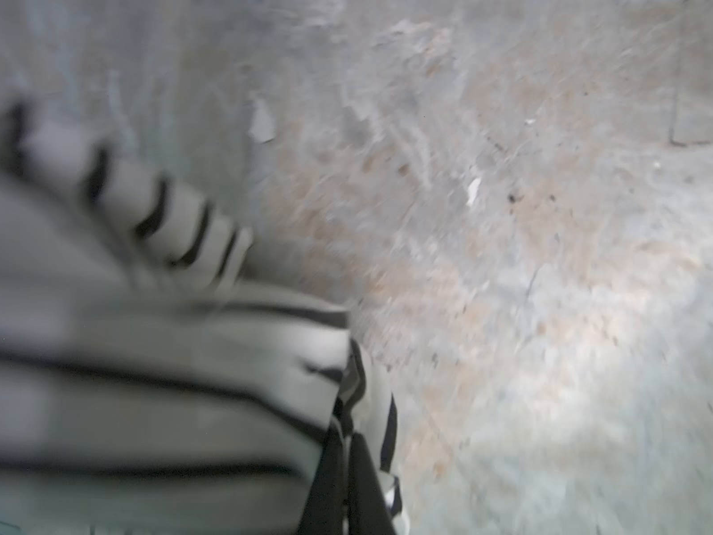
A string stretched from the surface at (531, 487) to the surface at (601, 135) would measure 0.158 metres.
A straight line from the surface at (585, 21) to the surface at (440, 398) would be 0.162 metres long.
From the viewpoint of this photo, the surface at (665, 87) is 0.112 metres away.
